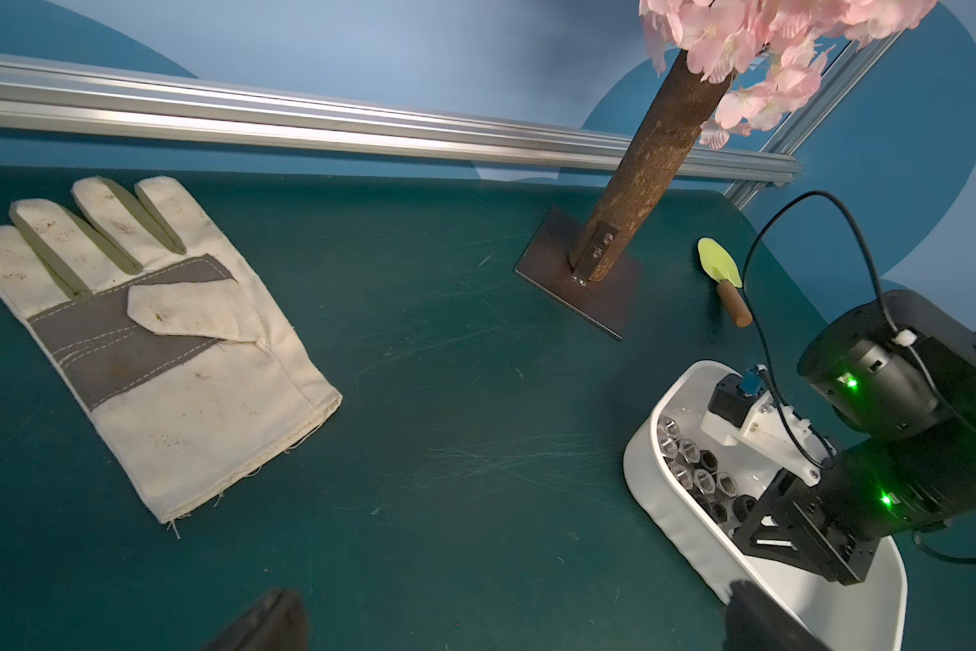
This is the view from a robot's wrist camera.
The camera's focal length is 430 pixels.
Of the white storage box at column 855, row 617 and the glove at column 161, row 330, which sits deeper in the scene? white storage box
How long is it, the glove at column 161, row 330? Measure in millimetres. 221
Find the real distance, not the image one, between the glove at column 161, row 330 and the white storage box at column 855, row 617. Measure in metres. 0.585
